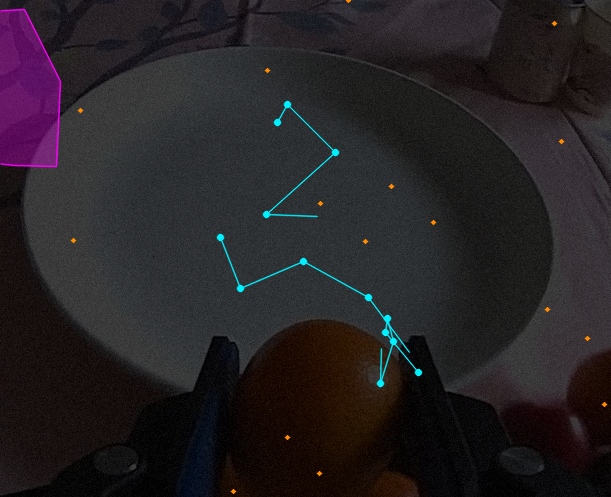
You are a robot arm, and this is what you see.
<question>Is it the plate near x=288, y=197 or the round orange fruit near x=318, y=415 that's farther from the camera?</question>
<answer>The plate.</answer>
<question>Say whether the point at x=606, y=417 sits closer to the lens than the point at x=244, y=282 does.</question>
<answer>Yes.</answer>
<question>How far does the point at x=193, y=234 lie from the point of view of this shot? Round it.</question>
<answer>About 27 cm.</answer>
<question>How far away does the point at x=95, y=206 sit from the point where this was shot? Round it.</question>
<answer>About 27 cm.</answer>
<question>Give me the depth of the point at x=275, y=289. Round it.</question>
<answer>About 26 cm.</answer>
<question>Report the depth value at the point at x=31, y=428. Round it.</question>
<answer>About 20 cm.</answer>
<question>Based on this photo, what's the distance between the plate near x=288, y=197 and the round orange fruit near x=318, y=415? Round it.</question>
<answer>About 21 cm.</answer>
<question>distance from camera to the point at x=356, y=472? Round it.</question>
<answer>About 10 cm.</answer>
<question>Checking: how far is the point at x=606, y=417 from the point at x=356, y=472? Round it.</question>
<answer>About 15 cm.</answer>
